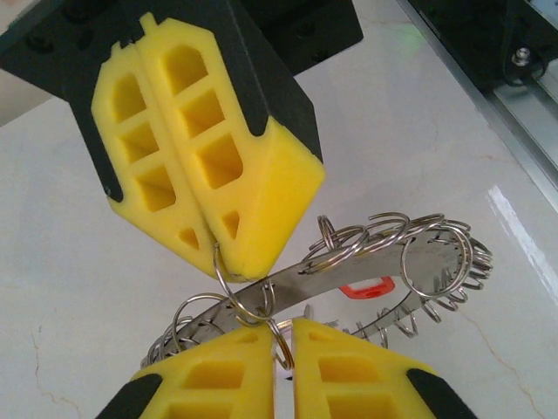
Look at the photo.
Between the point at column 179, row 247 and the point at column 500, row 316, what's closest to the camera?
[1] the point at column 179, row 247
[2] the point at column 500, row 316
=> [1] the point at column 179, row 247
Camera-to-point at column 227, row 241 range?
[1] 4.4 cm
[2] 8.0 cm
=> [2] 8.0 cm
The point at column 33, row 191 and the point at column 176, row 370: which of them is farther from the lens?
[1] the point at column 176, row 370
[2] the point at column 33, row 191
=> [2] the point at column 33, row 191
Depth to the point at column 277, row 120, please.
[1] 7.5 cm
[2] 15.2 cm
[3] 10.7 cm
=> [1] 7.5 cm
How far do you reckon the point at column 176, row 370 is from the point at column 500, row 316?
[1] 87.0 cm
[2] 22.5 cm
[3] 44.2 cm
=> [2] 22.5 cm
